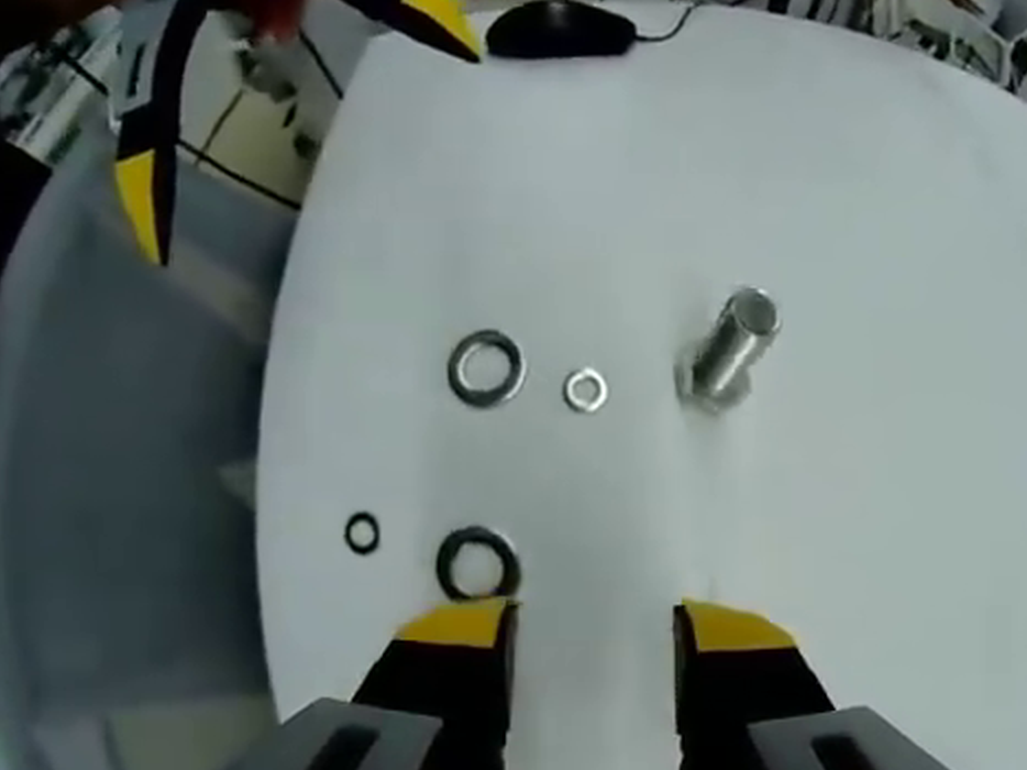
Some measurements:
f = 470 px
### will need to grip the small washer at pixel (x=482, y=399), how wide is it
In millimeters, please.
34 mm

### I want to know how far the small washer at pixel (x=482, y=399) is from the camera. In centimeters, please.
19.9 cm

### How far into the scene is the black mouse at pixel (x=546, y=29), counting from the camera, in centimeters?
25.2 cm

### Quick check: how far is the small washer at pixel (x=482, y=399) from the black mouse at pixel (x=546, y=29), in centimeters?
26.9 cm

